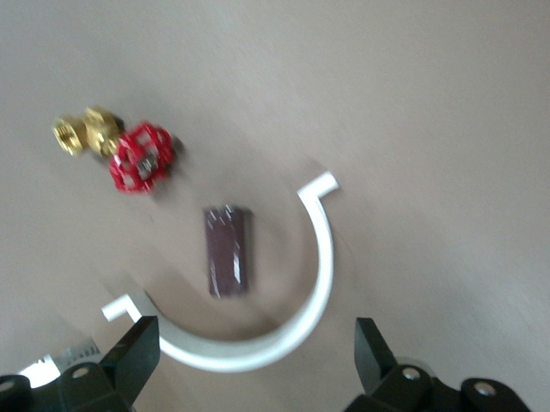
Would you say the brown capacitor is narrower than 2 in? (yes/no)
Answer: Yes
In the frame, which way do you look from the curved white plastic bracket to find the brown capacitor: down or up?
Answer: Up
